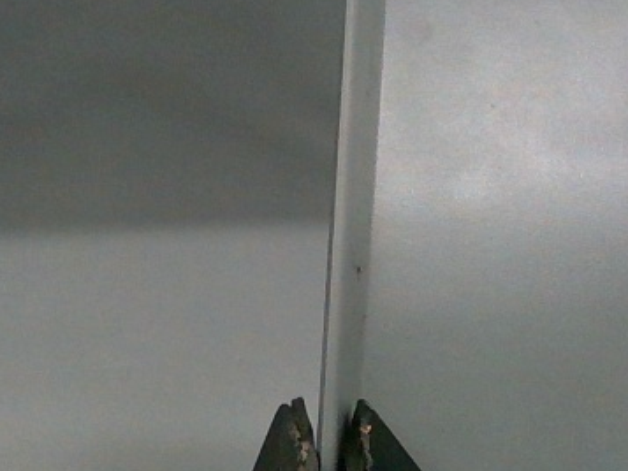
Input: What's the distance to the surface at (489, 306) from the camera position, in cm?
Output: 11.1
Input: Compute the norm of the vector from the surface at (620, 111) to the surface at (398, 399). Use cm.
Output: 6.0
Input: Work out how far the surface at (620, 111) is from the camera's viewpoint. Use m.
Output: 0.121
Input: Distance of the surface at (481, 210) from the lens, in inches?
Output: 4.5
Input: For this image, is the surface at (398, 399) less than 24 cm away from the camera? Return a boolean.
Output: true
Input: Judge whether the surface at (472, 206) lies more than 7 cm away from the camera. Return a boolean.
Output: true
